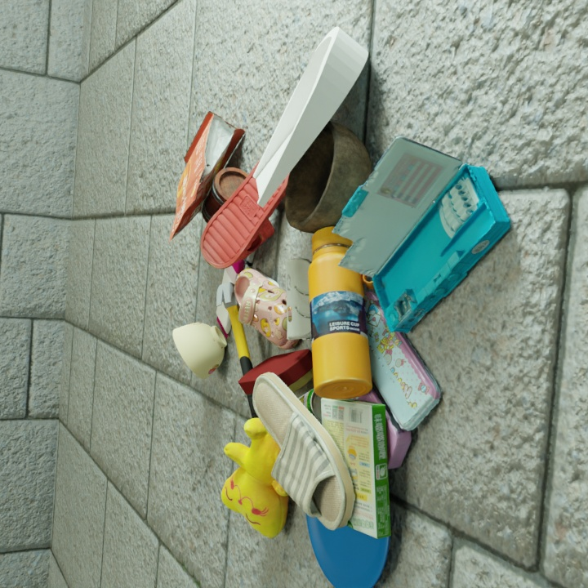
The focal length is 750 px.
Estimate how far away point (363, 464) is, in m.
0.985
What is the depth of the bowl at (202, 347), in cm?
149.9
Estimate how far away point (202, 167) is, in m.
1.415
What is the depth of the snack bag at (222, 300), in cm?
147.5
